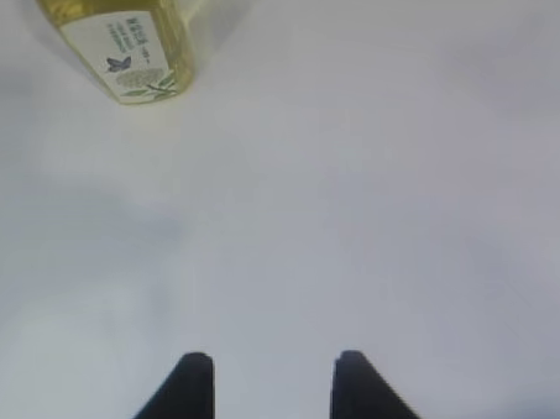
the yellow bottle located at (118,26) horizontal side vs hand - Left
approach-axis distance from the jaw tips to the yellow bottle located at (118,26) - 21.6 centimeters
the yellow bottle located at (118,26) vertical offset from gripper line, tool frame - 6.1 centimeters up
